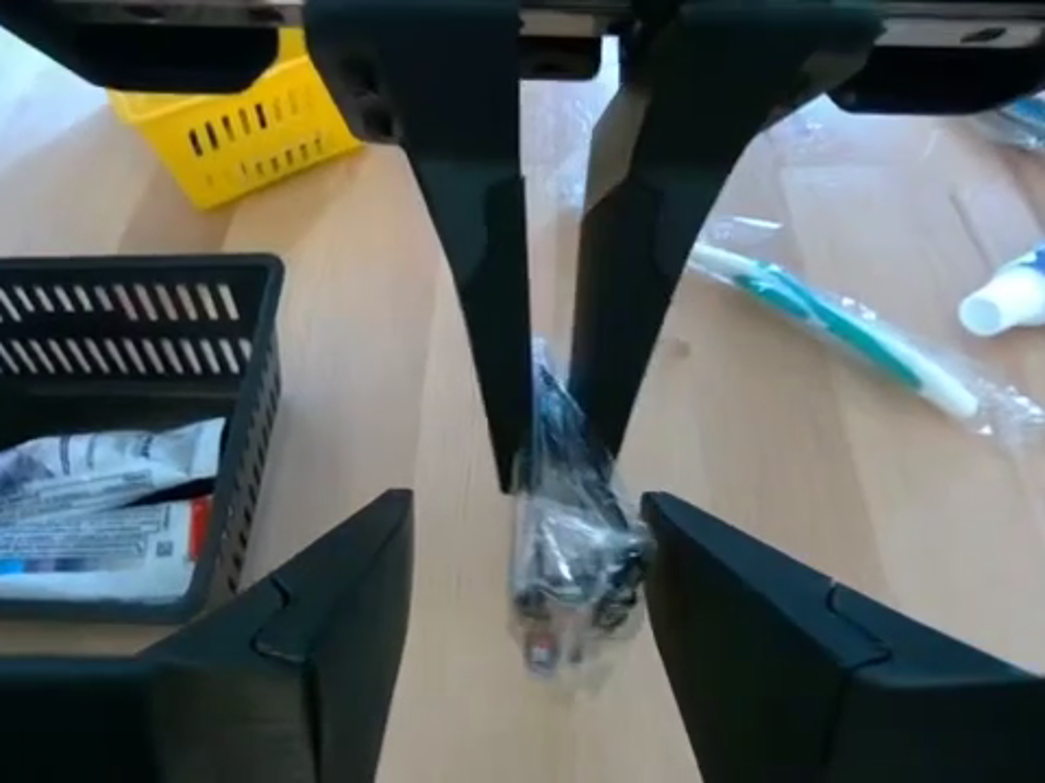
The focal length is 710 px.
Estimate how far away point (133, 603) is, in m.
0.16
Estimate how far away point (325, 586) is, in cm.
7.3
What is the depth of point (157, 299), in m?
0.23
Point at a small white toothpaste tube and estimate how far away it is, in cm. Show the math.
Location: (57, 477)
Opposite edges: (46, 439), (60, 516)
Span in the image = √((60 - 46)² + (516 - 439)²) = 78 px
Physical span ≈ 2.5 cm
Depth = focal length · physical span / span in the image = 710 · 2.5 / 78 = 22.8 cm
